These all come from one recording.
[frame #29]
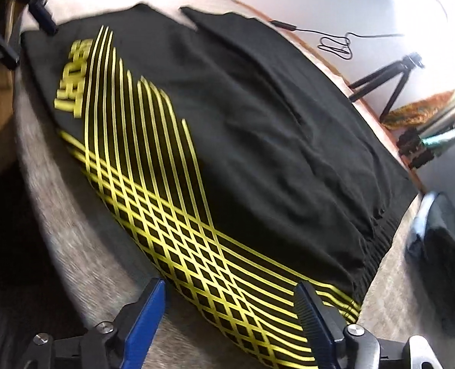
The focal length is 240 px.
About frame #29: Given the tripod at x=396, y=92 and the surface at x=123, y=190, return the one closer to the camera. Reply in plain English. Checking the tripod at x=396, y=92 against the surface at x=123, y=190, the one with less depth is the surface at x=123, y=190.
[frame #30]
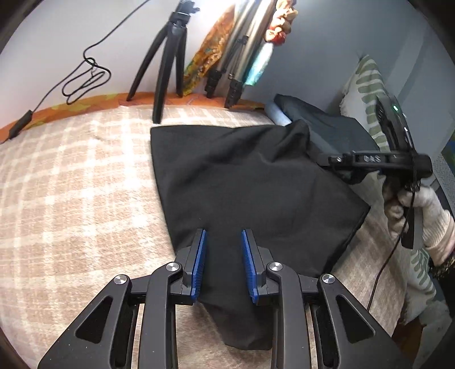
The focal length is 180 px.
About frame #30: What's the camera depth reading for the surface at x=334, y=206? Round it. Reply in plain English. The surface at x=334, y=206 is at a depth of 17 centimeters.
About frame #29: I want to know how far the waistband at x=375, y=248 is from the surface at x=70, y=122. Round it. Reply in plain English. The real-world distance between the waistband at x=375, y=248 and the surface at x=70, y=122 is approximately 27 centimeters.
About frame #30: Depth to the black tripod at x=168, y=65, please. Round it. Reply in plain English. The z-distance from the camera to the black tripod at x=168, y=65 is 19 centimeters.
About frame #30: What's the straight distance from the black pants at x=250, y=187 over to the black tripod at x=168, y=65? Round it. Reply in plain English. Measured in 3D, the distance from the black pants at x=250, y=187 to the black tripod at x=168, y=65 is 20 centimeters.
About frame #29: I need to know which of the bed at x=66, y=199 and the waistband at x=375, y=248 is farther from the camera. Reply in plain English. Out of the bed at x=66, y=199 and the waistband at x=375, y=248, the one further from the camera is the waistband.
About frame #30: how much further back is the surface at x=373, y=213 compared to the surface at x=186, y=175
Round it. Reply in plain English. From the camera, the surface at x=373, y=213 is more distant than the surface at x=186, y=175 by 13 centimeters.
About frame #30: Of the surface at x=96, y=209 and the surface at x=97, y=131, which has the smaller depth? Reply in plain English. The surface at x=96, y=209 and the surface at x=97, y=131 differ in depth, and the closer of them is the surface at x=96, y=209.
